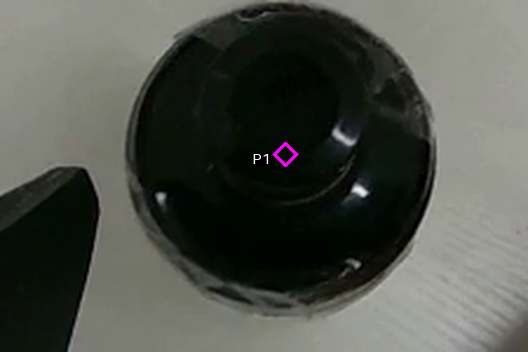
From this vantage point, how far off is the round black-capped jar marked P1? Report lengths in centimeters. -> 13.3 cm
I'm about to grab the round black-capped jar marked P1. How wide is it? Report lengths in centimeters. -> 5.7 cm
